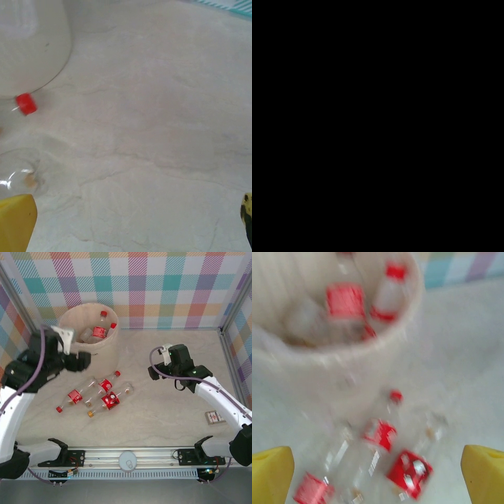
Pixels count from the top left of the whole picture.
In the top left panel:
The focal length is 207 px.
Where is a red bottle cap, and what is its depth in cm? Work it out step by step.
Location: (26, 103)
Opposite edges: (21, 94), (31, 113)
Size in pixels = √((31 − 21)² + (113 − 94)²) = 21 px
Actual size ≈ 2.9 cm
Distance from the camera = focal length × actual size / size in pixels = 207 × 2.9 / 21 = 28.6 cm
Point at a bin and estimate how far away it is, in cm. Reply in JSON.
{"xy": [17, 42], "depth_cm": 25.0}
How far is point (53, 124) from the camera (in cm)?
32.5
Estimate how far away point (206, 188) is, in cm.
28.9
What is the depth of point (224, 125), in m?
0.324
